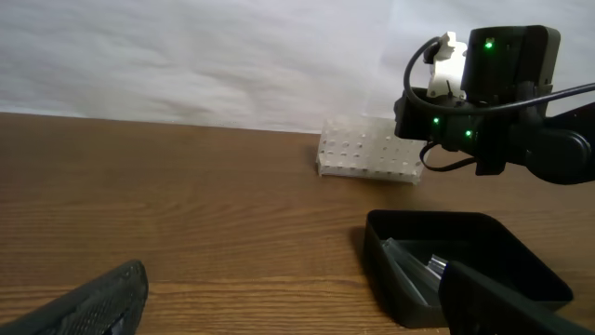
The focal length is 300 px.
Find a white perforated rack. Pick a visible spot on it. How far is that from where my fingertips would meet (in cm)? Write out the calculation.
Where the fingertips would meet: pixel (291, 280), depth ~ 9.6 cm
White perforated rack: pixel (363, 152), depth ~ 48.9 cm
Forward = object depth - fingertip depth = 48.9 - 9.6 = 39.3 cm
Right of the fingertips ~ 11.7 cm
Down from the fingertips ~ -6.2 cm
Straight-line distance = sqrt(forward**2 + right**2 + down**2) = sqrt(39.3**2 + 11.7**2 + (-6.2)**2) = 41.5 cm
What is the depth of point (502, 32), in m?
0.271
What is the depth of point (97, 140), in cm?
51.7
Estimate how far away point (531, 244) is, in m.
0.424
